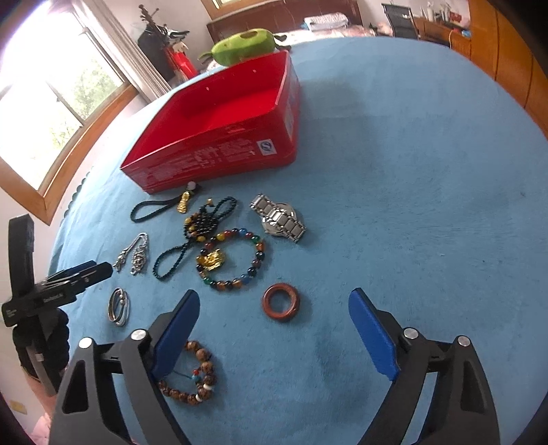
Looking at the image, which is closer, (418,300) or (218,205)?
(418,300)

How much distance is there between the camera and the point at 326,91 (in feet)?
0.88

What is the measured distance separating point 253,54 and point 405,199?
0.54 meters

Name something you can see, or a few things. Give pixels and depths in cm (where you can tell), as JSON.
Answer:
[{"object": "black bead cord", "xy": [198, 225]}, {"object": "coloured bead bracelet", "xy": [259, 255]}, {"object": "brown bead bracelet", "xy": [202, 386]}, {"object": "red box", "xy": [219, 160], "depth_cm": 21.8}, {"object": "steel watch", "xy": [279, 219], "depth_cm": 17.0}, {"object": "red-brown ring", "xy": [266, 302]}]

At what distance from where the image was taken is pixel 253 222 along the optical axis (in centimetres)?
20.0

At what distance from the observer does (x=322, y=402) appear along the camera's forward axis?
0.12 metres

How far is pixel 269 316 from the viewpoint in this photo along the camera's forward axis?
151 mm

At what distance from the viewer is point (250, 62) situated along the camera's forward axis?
0.28m

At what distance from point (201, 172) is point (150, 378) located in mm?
231

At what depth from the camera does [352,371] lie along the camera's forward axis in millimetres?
120

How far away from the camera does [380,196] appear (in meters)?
0.17

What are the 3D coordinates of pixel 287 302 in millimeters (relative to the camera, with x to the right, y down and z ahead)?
(11, 54, 158)

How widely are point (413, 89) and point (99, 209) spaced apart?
659mm

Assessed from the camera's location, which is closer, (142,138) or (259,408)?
(259,408)

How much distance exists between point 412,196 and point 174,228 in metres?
0.26

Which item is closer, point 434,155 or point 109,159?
point 434,155

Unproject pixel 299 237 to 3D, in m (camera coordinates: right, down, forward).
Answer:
(0.021, 0.003, 0.175)

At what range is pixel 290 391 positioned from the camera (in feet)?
0.41
